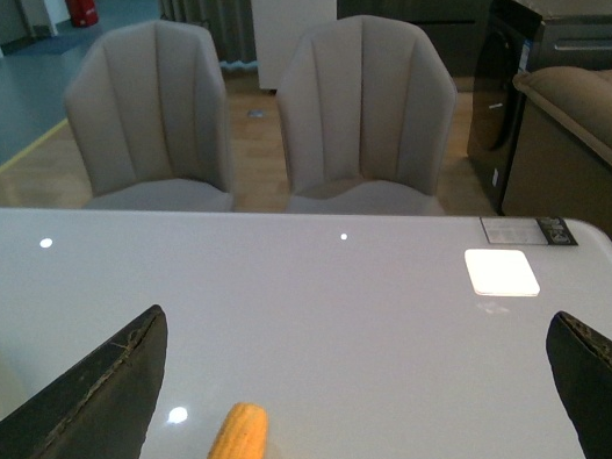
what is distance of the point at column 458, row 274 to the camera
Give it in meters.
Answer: Approximately 0.653 m.
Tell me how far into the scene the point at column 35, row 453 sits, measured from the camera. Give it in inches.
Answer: About 2.5 in from the camera.
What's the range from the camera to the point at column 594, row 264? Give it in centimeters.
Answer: Around 66.1 cm.
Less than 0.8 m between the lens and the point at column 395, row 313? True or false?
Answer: true
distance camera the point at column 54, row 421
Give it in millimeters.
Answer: About 68 mm.
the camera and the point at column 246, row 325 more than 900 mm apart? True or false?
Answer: false
